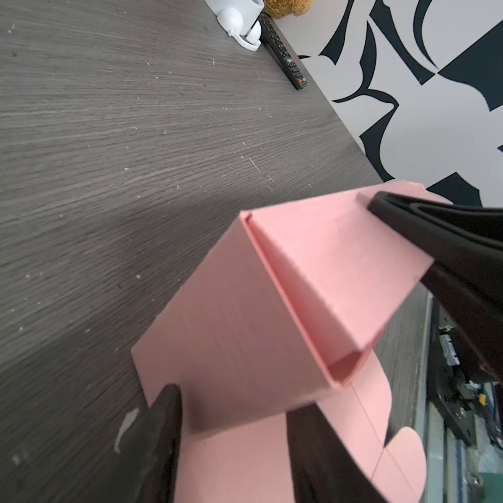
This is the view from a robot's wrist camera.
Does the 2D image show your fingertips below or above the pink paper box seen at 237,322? Below.
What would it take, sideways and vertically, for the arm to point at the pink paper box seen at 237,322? Right by 0.1 inches and up by 1.3 inches.
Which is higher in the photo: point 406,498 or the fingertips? The fingertips.
